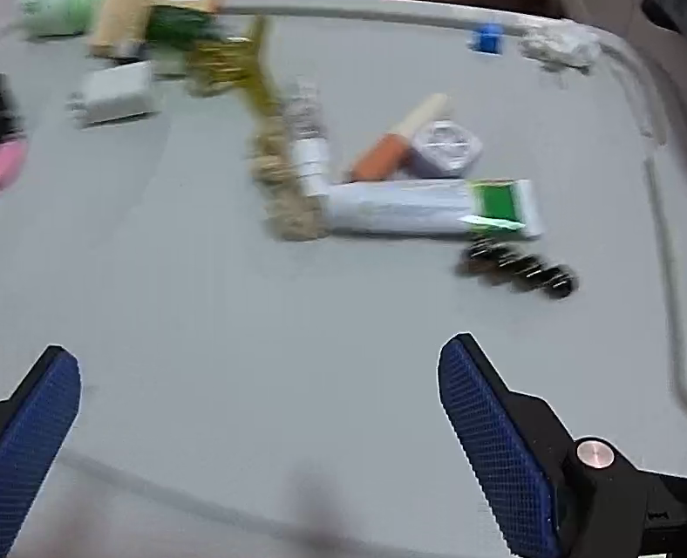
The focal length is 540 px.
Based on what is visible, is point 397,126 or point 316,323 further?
point 397,126

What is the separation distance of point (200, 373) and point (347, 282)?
0.084m

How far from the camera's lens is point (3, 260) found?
280mm

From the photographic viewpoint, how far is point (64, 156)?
32.8cm

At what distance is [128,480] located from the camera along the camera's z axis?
0.696ft

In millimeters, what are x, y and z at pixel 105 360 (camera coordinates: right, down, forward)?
(-116, 43, 244)

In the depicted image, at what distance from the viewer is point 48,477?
210 mm

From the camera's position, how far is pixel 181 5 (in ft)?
1.188

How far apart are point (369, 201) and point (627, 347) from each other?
6.00 inches

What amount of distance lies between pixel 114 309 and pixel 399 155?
17.9cm

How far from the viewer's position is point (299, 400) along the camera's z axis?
234 mm

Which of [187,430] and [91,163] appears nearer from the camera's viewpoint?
[187,430]

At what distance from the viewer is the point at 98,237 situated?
11.33 inches

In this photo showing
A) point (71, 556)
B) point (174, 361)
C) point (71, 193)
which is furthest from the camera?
point (71, 193)

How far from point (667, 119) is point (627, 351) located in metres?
0.179

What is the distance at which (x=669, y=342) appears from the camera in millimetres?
236

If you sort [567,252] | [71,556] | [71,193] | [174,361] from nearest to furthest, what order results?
[71,556] < [174,361] < [567,252] < [71,193]

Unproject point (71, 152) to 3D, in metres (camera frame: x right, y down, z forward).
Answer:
(-0.187, -0.086, 0.330)

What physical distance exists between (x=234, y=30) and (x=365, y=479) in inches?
11.77

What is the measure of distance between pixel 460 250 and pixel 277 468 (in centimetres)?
14.0

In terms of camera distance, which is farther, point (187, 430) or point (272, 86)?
point (272, 86)

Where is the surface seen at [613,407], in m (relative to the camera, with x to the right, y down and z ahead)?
(0.126, 0.062, 0.222)

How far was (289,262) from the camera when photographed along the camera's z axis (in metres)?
0.276
